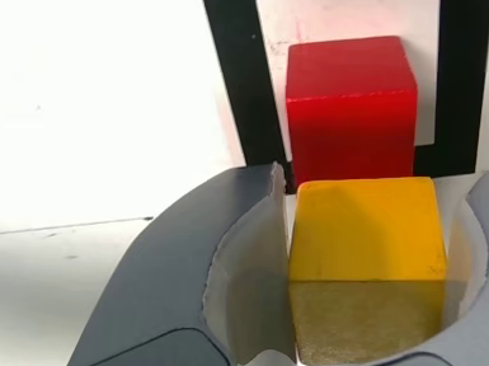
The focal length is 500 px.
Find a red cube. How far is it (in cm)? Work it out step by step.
Position in the image: (351, 101)
Edge pixels: (286, 113), (416, 105)
Size in the image = √((416 − 286)² + (113 − 105)²) = 130 px
Actual size ≈ 3.8 cm
Distance from the camera = focal length × actual size / size in the image = 500 × 3.8 / 130 = 14.6 cm
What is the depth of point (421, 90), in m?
0.188
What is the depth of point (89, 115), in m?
0.198
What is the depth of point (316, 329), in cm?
12.4
